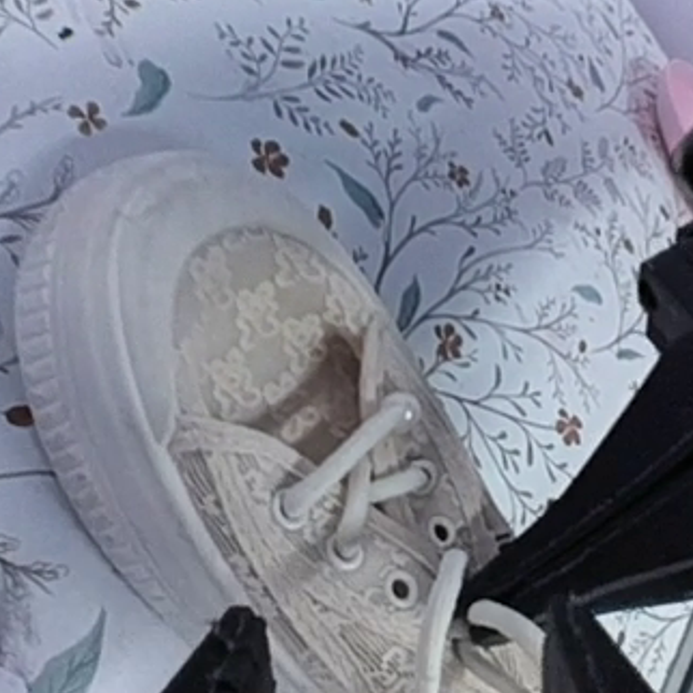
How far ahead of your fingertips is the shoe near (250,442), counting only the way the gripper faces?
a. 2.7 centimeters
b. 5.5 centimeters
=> b. 5.5 centimeters
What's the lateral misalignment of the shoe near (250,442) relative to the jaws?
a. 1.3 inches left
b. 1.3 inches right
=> a. 1.3 inches left
